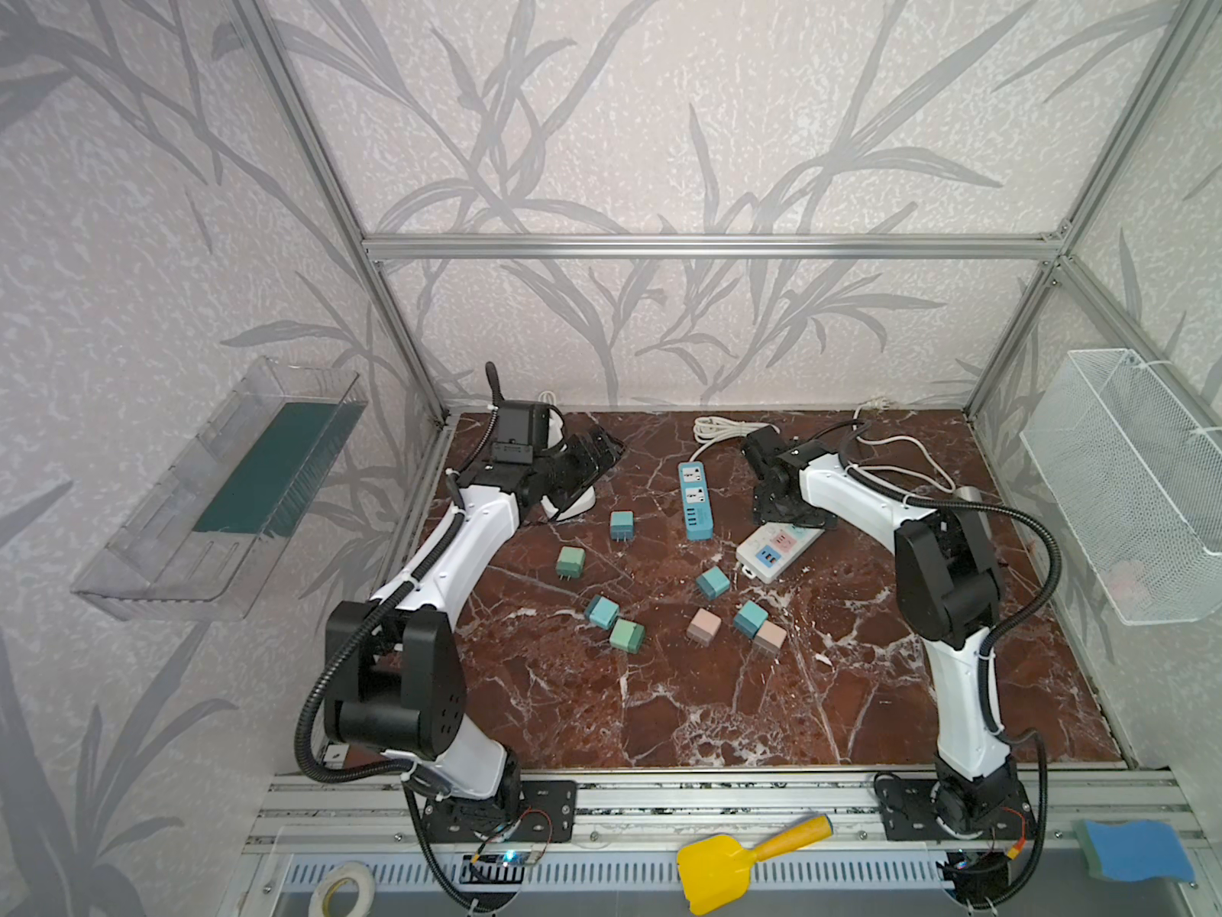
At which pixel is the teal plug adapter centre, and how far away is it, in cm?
(714, 581), 95.9 cm
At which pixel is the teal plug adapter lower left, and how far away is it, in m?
(603, 611), 0.925 m
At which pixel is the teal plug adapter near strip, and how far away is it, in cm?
(622, 525), 103.1 cm
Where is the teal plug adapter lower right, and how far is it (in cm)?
(751, 617), 91.8 cm
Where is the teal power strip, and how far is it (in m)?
(693, 490), 1.073 m
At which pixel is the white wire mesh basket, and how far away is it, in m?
(1179, 530), 0.630 m
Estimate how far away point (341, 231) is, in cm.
92.0
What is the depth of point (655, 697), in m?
0.86
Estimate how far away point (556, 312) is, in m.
1.10
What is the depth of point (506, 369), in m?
1.21
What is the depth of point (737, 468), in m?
1.15
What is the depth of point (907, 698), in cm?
85.6
